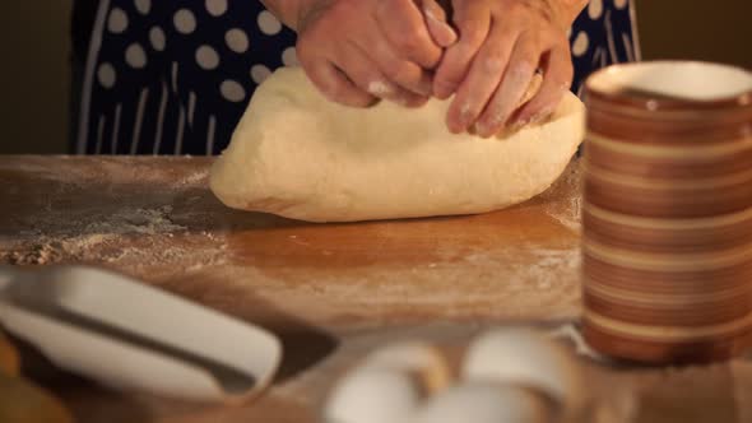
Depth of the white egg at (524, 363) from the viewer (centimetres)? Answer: 86.0 centimetres
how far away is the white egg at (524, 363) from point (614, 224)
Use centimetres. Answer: 9.7 centimetres
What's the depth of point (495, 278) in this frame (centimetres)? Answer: 105.1 centimetres
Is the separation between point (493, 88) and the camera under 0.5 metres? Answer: no
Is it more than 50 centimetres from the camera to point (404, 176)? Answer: yes
